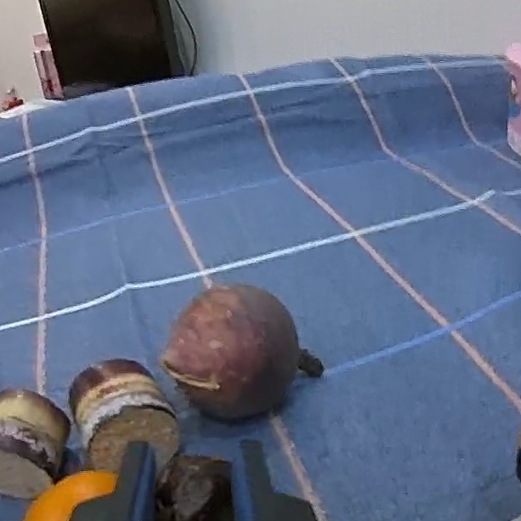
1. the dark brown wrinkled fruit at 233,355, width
The real width of the dark brown wrinkled fruit at 233,355 is roughly 0.045 meters.
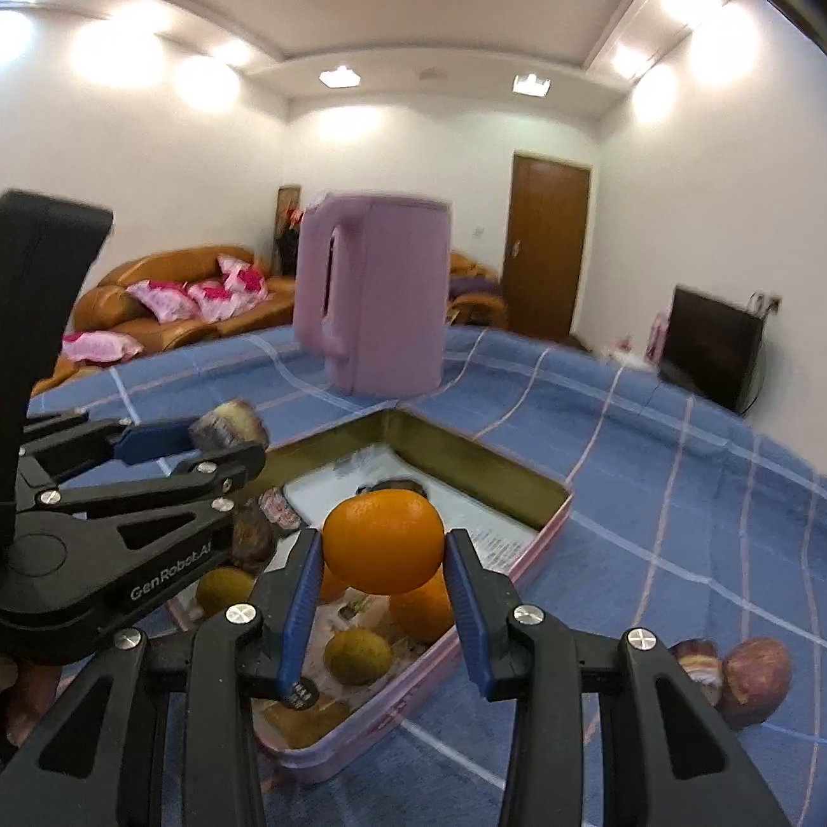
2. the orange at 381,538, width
The real width of the orange at 381,538 is roughly 0.036 meters.
